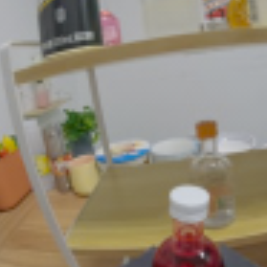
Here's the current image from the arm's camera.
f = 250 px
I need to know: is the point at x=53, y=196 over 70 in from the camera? No.
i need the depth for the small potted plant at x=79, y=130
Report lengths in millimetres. About 1415 mm.
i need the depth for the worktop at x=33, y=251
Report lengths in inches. About 18.1 in.
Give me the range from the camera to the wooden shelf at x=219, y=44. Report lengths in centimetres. About 14.9 cm.
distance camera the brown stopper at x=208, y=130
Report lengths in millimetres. About 198 mm.
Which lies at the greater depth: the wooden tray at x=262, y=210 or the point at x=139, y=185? The point at x=139, y=185.
